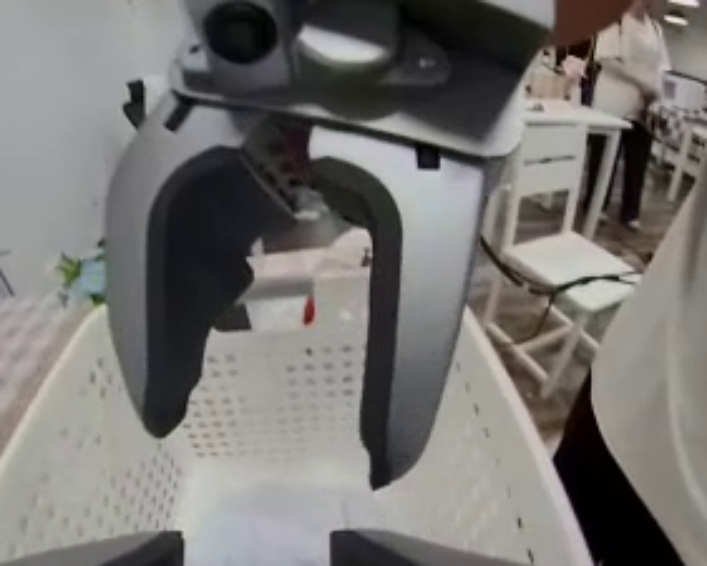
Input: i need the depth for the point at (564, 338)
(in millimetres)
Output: 1513
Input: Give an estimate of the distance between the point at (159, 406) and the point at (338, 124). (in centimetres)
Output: 10.9
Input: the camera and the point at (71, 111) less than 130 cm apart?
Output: no
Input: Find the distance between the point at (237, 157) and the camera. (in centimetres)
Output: 12.2
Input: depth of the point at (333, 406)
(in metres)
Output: 0.319
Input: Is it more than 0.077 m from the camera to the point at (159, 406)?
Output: yes
